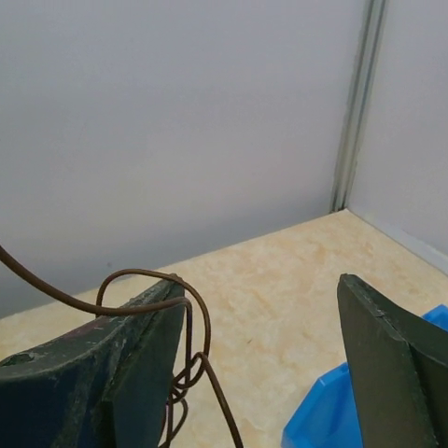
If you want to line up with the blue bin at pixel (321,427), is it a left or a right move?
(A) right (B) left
(A) right
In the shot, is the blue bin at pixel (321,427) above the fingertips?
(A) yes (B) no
(B) no
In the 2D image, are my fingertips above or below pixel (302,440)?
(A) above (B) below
(A) above
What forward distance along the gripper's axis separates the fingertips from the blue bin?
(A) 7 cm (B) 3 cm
(B) 3 cm
